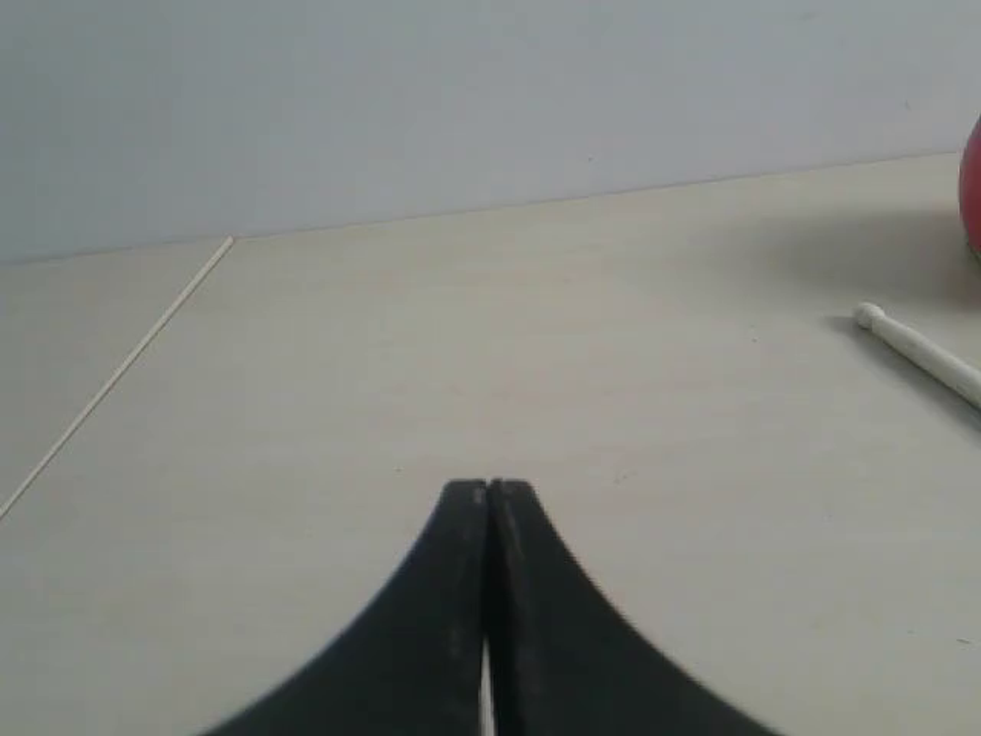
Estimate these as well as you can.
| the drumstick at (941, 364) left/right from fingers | right by 24.0 centimetres |
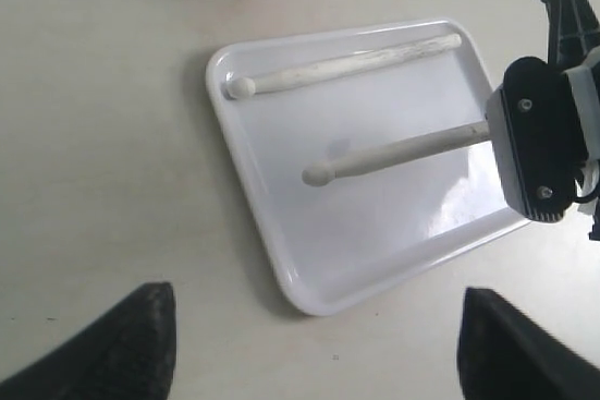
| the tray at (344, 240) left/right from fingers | right by 1.6 centimetres |
